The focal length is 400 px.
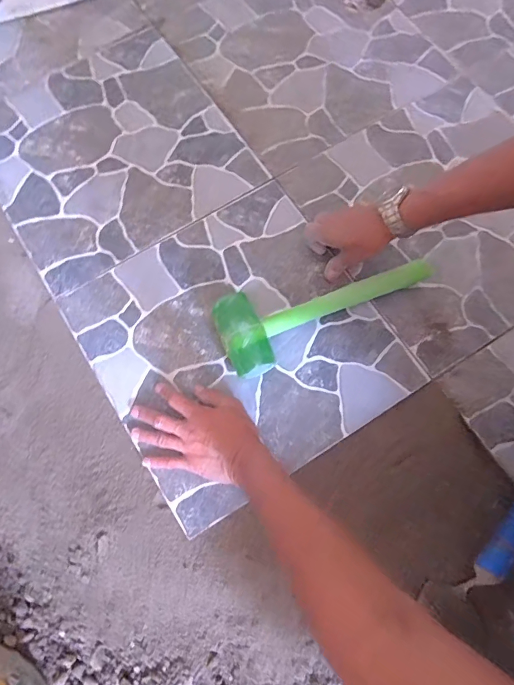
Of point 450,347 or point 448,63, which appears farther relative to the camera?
point 448,63

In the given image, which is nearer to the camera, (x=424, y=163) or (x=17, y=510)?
(x=17, y=510)

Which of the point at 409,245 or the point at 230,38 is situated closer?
the point at 409,245

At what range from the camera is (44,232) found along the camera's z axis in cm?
62.0

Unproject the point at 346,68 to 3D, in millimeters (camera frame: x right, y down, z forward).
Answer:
(153, -474, 750)

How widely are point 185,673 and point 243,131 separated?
2.653ft

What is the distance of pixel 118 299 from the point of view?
0.592 m

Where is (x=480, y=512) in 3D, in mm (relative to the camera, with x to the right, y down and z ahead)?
(304, 236, 550)

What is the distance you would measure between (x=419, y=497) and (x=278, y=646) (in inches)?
10.83

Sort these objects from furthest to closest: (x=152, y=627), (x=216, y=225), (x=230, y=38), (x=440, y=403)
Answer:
1. (x=230, y=38)
2. (x=216, y=225)
3. (x=440, y=403)
4. (x=152, y=627)

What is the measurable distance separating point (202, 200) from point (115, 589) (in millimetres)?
581

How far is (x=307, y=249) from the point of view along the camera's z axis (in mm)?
640

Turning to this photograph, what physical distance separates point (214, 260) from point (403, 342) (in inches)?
12.14

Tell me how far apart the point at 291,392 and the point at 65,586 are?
0.395 metres

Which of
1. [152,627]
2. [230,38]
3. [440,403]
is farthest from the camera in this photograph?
[230,38]

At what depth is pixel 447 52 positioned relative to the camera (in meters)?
0.773

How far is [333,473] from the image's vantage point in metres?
0.582

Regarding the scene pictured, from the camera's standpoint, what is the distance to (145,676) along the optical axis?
0.456m

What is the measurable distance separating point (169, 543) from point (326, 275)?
17.37 inches

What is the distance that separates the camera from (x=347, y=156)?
2.276 feet

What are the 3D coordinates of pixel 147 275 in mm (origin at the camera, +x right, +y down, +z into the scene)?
(-171, -101, 608)

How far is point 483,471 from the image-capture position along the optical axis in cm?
55.9

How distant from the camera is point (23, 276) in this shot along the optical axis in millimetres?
594
